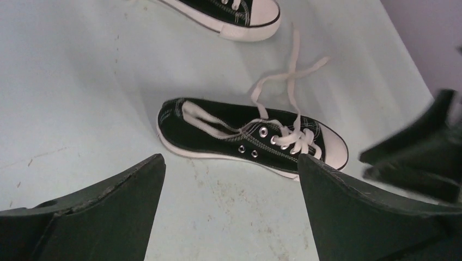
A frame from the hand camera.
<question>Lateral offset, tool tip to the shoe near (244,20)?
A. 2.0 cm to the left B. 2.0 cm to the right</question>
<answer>B. 2.0 cm to the right</answer>
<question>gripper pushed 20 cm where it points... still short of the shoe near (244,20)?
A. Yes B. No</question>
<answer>A. Yes</answer>
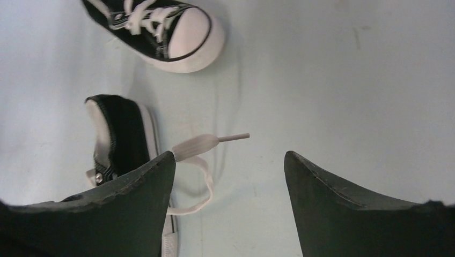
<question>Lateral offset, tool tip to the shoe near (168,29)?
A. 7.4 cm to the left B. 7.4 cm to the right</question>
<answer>A. 7.4 cm to the left</answer>
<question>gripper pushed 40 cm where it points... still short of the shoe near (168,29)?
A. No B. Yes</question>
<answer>A. No</answer>
